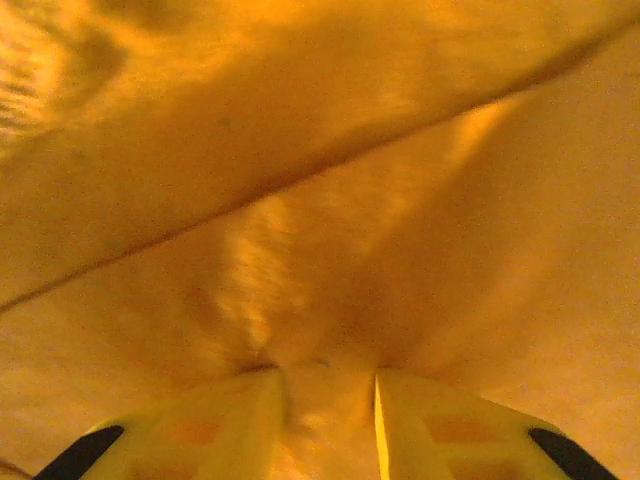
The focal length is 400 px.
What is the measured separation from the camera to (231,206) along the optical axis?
74 mm

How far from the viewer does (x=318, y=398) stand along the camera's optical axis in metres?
0.092

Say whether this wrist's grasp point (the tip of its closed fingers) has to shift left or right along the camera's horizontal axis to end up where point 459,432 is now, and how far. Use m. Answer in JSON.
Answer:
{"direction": "right", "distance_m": 0.022}

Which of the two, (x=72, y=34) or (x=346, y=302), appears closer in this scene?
(x=72, y=34)

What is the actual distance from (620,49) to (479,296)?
0.052 m

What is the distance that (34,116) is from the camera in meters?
0.066

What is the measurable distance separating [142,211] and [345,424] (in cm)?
6.7

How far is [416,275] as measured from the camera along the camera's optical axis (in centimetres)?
8.2

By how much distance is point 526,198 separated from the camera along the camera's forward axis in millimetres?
78

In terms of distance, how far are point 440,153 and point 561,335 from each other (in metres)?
0.055

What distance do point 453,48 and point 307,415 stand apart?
0.271 feet

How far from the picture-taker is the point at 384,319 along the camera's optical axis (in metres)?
0.086

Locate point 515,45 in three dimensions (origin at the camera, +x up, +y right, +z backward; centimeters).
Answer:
(3.4, 3.4, -6.8)

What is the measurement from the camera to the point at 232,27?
0.209 ft

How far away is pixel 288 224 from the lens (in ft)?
0.249

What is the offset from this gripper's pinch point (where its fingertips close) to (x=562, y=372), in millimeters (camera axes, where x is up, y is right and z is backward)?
(2, 59, -3)

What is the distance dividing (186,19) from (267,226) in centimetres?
3.7

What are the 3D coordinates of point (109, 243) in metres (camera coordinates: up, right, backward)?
(0.000, -0.040, -0.075)

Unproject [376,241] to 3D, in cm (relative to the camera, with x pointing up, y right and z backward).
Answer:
(0.0, 1.2, -7.9)

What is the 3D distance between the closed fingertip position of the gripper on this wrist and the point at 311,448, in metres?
0.017

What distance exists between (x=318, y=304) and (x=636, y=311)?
0.075 meters

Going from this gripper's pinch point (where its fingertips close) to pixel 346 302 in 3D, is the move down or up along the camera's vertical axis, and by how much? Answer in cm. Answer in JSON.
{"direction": "up", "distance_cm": 2.2}

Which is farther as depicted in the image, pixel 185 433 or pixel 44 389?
pixel 44 389

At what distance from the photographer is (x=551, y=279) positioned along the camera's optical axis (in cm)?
8.6

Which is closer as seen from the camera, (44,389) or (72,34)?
(72,34)
